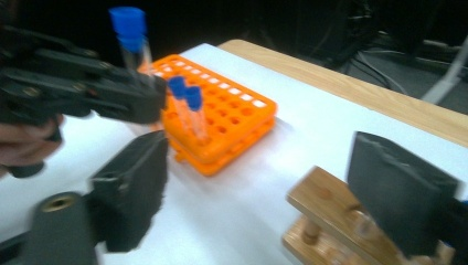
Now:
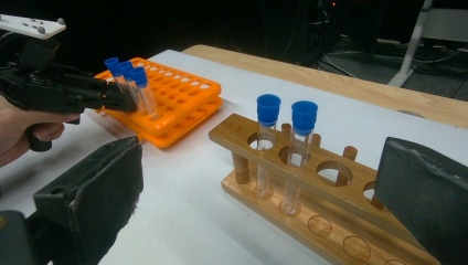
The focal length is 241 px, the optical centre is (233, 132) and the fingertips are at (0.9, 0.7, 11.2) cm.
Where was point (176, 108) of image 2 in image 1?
[227, 130]
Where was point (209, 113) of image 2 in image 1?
[260, 134]
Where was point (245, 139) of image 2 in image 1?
[341, 215]
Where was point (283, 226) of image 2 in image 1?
out of view
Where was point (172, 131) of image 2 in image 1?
[220, 157]
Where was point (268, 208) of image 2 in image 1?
out of view
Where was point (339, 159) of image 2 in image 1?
out of view
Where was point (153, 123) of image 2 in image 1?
[202, 148]
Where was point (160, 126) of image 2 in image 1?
[210, 153]
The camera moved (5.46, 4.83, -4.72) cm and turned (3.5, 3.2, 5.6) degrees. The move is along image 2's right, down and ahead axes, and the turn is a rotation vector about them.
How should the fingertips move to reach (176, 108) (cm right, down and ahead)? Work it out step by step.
In image 1: (227, 130)
Lens distortion: small
Corrected for the turn = (227, 130) rotated by (-3.5, -3.2, -5.6) degrees = (214, 146)
Parallax in x = 214 - 176 = 38 px
Pixels from centre = 214 - 233 = -19 px
Depth = (focal length * move right - pixels from centre * move ahead) / parallax = (241 * 5.46 - (-19) * (-4.72)) / 38 = (1315.86 - 89.68) / 38 = 1226.18 / 38 = 32.3 cm
Right of the camera = (x - centre x) * depth / focal length = (176 - 233) * 32.3 / 241 = -7.6 cm
Down from the camera = (y - centre y) * depth / focal length = (108 - 132) * 32.3 / 241 = -3.2 cm
Offset = (right, down, depth) - fingertips = (-7.6, -3.2, 32.3) - (0.9, 0.7, 11.2) = (-8.5, -3.9, 21.1) cm
Is that point where the fingertips would close? no
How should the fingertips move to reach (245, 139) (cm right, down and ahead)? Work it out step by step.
In image 1: (341, 215)
Lens distortion: small
Corrected for the turn = (341, 215) rotated by (-3.5, -3.2, -5.6) degrees = (336, 219)
Parallax in x = 336 - 245 = 91 px
Pixels from centre = 336 - 233 = 103 px
Depth = (focal length * move right - pixels from centre * move ahead) / parallax = (241 * 5.46 - 103 * (-4.72)) / 91 = (1315.86 - (-486.16)) / 91 = 1802.02 / 91 = 19.8 cm
Right of the camera = (x - centre x) * depth / focal length = (245 - 233) * 19.8 / 241 = 1.0 cm
Down from the camera = (y - centre y) * depth / focal length = (139 - 132) * 19.8 / 241 = 0.6 cm
Offset = (right, down, depth) - fingertips = (1.0, 0.6, 19.8) - (0.9, 0.7, 11.2) = (0.1, -0.1, 8.6) cm
Is that point where the fingertips would close? no
